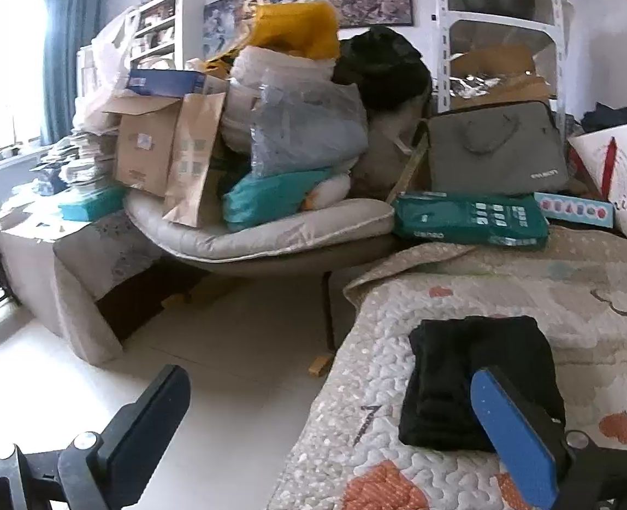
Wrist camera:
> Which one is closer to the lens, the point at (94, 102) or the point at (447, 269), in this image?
point at (447, 269)
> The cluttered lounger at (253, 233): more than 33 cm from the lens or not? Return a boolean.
true
